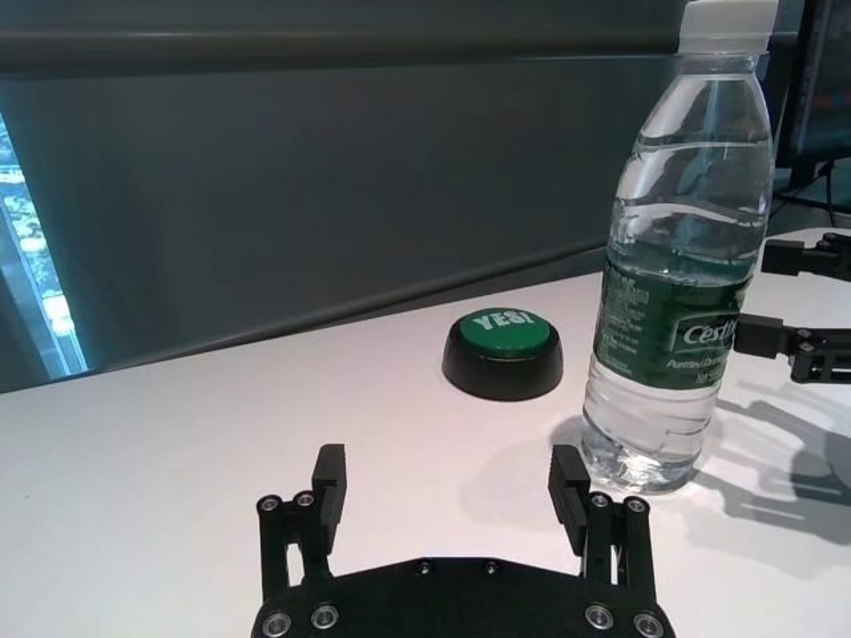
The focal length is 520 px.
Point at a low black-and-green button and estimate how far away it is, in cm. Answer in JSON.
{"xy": [503, 351], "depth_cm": 33.5}
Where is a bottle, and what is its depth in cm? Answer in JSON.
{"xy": [693, 200], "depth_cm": 20.0}
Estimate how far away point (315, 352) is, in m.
0.41
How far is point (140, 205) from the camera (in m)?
0.66
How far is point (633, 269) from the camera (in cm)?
22.3
